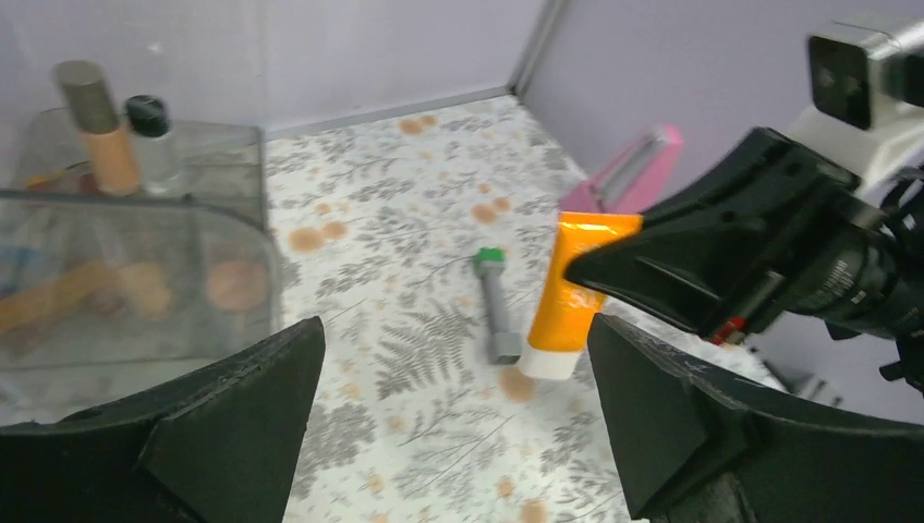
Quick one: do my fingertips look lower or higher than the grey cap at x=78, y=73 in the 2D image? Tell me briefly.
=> The fingertips are lower in the 2D image.
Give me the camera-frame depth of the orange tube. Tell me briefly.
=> Around 0.256 m.
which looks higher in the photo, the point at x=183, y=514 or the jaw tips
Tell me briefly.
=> The jaw tips are higher in the photo.
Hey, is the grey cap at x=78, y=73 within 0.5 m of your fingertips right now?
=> Yes
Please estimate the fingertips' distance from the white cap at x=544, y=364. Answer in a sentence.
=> The white cap at x=544, y=364 is 0.150 m away.
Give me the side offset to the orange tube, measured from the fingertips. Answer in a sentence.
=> That's 0.059 m right.
